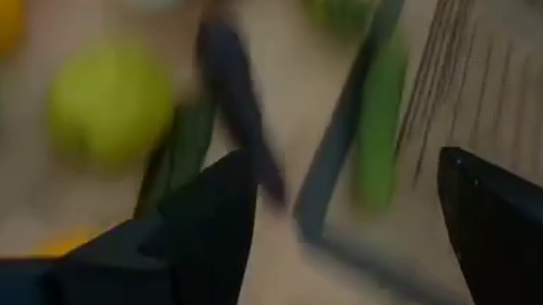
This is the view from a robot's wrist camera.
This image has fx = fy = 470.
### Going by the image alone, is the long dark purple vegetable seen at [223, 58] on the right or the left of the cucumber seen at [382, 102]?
Left.

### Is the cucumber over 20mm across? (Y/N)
Y.

